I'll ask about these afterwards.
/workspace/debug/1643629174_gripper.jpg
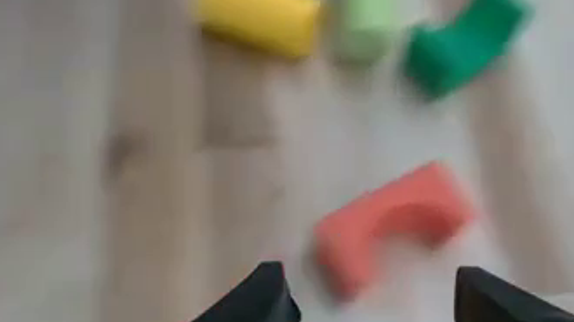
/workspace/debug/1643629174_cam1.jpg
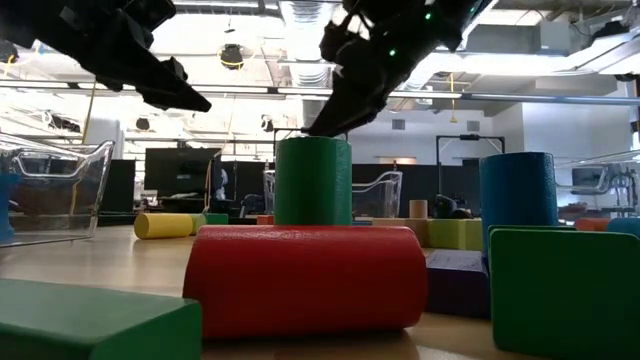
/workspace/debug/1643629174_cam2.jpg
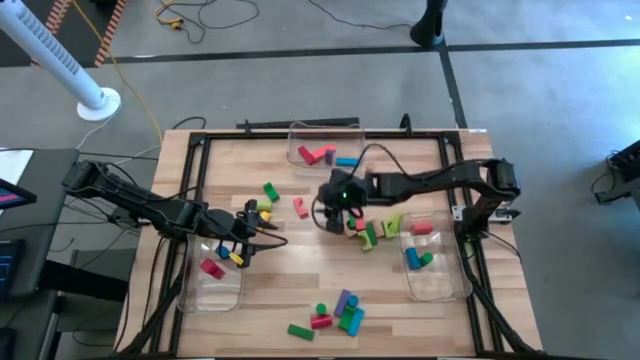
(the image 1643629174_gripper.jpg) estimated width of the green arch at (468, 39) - 0.033 meters
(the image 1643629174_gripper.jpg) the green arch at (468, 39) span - 0.069 meters
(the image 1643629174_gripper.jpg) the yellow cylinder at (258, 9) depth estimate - 0.277 meters
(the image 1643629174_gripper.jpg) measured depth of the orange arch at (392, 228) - 0.235 meters
